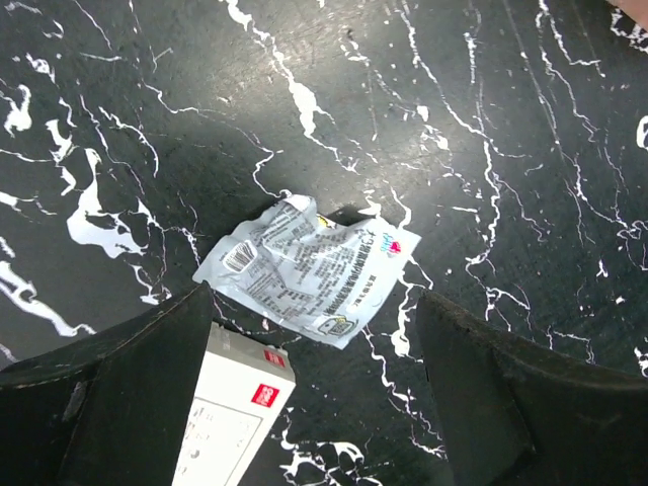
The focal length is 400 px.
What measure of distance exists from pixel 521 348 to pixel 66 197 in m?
0.209

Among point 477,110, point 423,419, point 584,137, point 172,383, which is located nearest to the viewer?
point 172,383

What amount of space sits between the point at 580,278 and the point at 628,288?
0.047m

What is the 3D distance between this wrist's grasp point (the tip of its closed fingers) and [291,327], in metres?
0.093

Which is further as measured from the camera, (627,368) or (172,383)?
(627,368)

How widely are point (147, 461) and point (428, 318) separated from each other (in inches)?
3.50

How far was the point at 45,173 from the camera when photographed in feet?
0.631

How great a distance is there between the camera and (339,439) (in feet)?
0.905

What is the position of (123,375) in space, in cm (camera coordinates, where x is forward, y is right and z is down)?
(8.1, -4.0, 2.7)

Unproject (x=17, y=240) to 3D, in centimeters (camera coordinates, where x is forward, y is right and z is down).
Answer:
(19.8, -15.1, -0.3)

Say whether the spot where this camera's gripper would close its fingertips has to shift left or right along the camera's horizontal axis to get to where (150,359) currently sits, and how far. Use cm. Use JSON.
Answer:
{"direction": "left", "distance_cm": 3.8}

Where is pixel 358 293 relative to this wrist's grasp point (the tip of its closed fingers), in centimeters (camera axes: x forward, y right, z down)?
(7.5, 2.6, 0.8)

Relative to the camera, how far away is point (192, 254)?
219 mm

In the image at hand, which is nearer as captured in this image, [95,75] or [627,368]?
[95,75]

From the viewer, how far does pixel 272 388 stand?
0.702ft

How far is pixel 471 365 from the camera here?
93 mm

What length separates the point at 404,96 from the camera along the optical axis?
0.722 feet

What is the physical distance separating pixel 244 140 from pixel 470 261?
161 millimetres

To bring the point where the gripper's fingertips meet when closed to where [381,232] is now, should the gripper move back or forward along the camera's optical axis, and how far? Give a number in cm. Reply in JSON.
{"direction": "forward", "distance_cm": 6.7}

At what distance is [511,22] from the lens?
0.222m

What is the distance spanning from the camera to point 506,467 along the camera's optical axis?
76 millimetres

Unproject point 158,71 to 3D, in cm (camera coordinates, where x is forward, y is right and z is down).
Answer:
(19.1, -7.7, -8.5)

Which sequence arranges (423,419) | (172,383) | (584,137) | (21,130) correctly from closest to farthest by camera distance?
(172,383)
(21,130)
(584,137)
(423,419)

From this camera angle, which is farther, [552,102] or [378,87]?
[552,102]

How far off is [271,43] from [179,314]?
5.87 inches

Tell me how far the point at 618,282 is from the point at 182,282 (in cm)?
30.8

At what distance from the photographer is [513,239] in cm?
26.1
